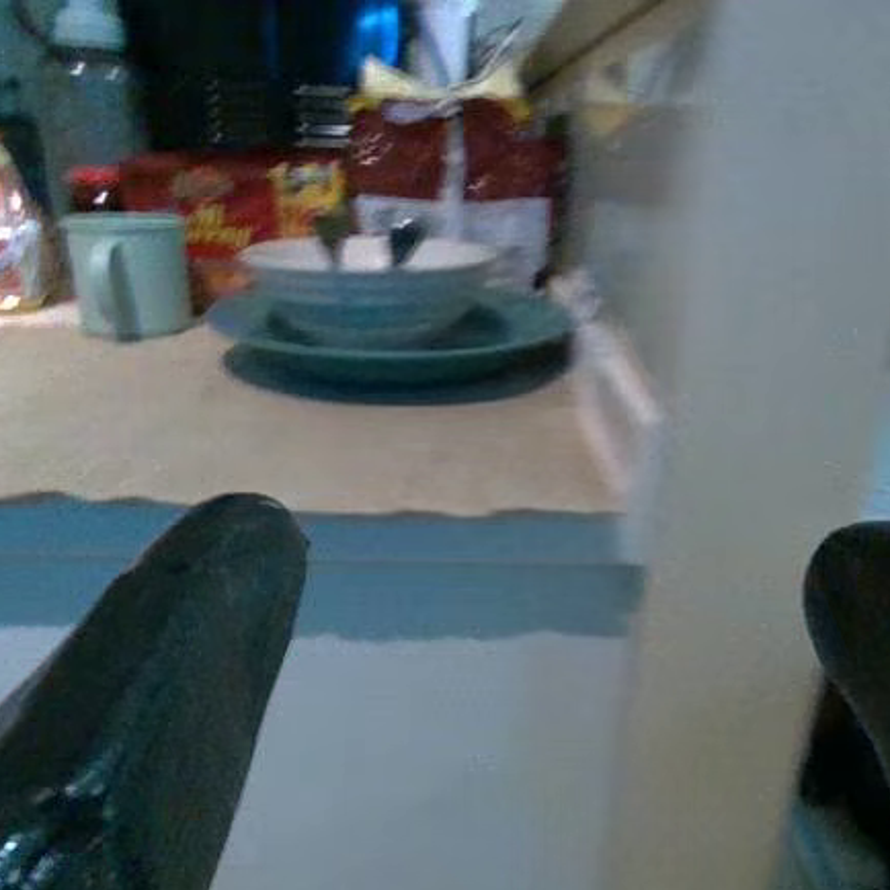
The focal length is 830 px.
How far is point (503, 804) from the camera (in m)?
0.455
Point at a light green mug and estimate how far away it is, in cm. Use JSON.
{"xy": [128, 269], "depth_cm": 57.2}
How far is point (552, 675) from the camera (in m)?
0.417
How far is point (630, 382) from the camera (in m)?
0.417
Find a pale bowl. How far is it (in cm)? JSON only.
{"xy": [370, 284], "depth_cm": 46.5}
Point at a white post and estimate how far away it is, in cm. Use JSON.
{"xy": [784, 411], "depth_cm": 34.6}
